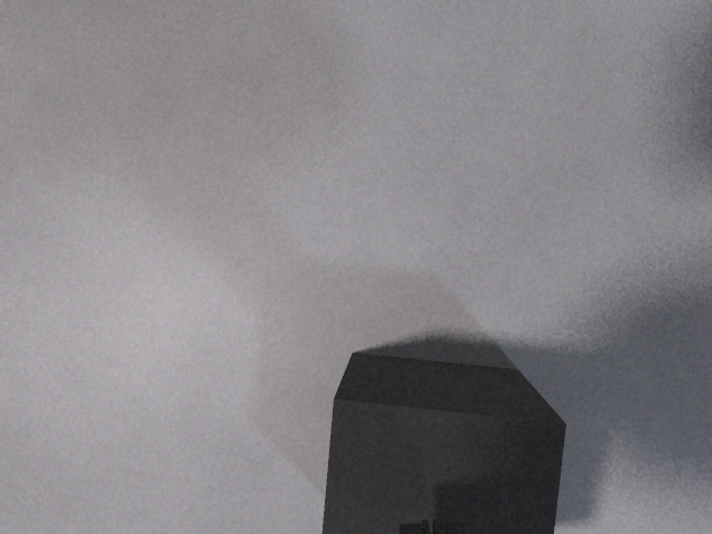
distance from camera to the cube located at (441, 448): 11.0 cm
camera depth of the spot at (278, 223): 15.4 cm
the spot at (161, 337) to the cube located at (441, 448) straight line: 8.6 cm
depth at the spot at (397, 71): 14.9 cm
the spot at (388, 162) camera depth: 15.1 cm
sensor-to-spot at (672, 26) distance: 14.4 cm
